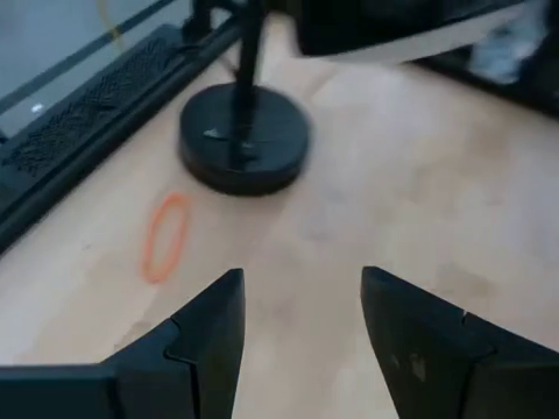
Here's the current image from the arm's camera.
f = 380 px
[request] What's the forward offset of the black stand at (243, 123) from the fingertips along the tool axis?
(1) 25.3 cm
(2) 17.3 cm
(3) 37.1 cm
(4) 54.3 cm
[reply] 1
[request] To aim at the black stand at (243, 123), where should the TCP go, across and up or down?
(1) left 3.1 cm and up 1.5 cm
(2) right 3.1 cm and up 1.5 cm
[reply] 1
